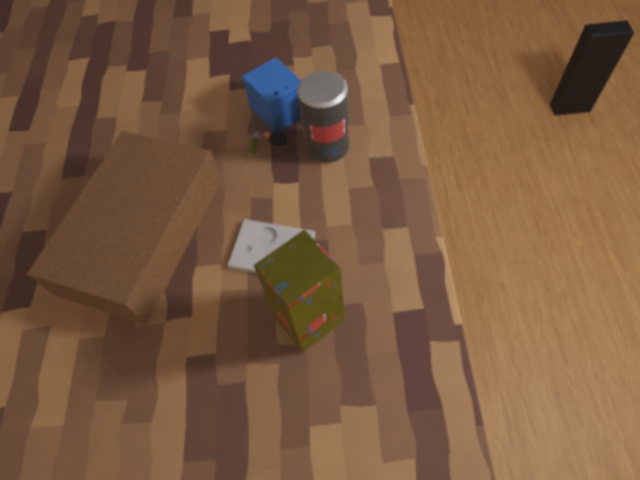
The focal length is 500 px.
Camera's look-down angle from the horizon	60°
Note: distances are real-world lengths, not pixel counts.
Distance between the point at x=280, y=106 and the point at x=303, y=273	343 mm
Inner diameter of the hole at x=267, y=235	27 mm
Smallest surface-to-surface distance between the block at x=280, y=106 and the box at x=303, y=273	270 mm
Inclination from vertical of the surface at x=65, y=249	90°
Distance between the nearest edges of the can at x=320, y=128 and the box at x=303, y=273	197 mm
